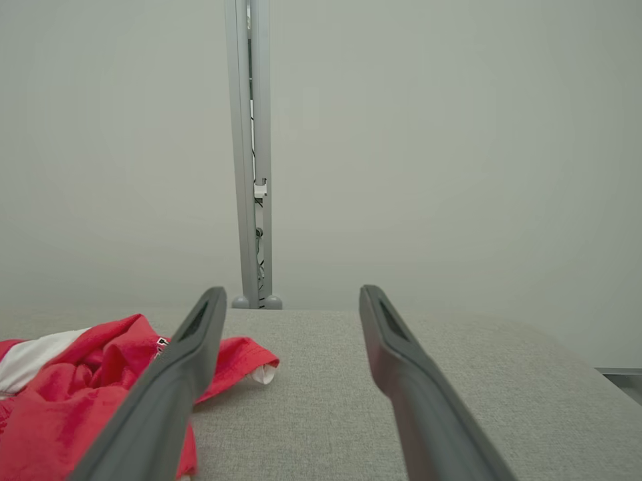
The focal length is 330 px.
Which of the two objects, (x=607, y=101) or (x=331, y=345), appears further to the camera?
(x=607, y=101)

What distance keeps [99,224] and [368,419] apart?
24.96 inches

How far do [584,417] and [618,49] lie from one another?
24.82 inches

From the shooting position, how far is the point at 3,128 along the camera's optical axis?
0.557 metres

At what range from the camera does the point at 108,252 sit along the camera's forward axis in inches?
25.83

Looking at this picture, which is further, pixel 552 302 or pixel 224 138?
pixel 552 302

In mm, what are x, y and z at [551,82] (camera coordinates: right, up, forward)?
(400, 276, 609)

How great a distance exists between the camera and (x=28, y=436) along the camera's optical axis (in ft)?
0.472

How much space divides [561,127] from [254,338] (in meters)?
0.653

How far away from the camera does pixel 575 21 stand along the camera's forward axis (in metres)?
0.576

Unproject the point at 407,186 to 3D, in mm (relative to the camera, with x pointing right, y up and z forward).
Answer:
(164, 103, 663)

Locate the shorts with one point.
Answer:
(48,394)

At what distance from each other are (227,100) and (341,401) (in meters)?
0.529

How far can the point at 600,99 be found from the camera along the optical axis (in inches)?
24.38

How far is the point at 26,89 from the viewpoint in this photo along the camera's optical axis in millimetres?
542

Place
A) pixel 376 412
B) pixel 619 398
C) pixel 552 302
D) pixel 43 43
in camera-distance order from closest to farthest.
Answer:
pixel 376 412 → pixel 619 398 → pixel 43 43 → pixel 552 302

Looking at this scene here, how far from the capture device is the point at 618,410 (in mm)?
306

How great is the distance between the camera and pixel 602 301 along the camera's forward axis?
0.760 m
